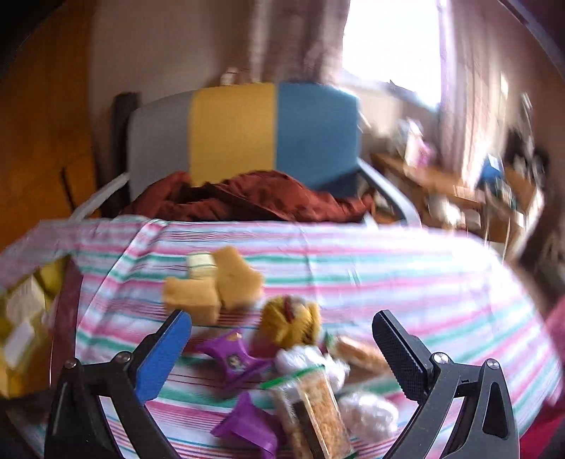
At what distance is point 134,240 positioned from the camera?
0.380 m

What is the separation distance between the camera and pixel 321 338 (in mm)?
247

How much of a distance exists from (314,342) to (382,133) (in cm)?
131.7

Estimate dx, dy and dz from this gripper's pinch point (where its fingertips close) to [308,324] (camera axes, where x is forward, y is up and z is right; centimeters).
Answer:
(9.3, -4.7, 2.8)

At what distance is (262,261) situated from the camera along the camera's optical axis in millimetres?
356

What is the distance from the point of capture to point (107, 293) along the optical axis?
10.79 inches

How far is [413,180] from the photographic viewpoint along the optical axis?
0.746m

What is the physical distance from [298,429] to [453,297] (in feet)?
1.110

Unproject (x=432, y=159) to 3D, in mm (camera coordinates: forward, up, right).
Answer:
(1062, 567, 969)

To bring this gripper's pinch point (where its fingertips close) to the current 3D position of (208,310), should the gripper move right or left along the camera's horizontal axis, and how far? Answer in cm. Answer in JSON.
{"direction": "left", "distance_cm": 7.9}

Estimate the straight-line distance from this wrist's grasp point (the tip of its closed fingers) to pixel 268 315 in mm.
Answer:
109

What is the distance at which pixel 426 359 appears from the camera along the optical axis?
0.200 ft

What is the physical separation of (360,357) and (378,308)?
4.45 inches

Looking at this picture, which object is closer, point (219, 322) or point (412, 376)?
point (412, 376)

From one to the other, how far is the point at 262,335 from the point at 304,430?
133mm

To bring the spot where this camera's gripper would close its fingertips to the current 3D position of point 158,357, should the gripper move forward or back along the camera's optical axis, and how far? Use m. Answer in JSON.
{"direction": "back", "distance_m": 0.058}

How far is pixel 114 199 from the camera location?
3.032 ft

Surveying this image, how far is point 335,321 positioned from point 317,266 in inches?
4.20

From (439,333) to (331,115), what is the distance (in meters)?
0.899

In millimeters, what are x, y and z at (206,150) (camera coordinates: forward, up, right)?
(845, 425, -328)

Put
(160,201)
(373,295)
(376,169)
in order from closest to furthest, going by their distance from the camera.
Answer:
(373,295), (160,201), (376,169)

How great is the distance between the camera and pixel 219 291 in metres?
0.252

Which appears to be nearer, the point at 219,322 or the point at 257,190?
the point at 219,322

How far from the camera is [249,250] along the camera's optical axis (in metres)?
0.377

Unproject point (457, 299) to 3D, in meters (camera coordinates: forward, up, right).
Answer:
(0.286, -0.093, 0.317)

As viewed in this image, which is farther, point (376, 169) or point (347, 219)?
point (376, 169)

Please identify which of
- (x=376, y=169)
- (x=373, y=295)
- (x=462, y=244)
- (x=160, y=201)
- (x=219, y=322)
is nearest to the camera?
(x=219, y=322)
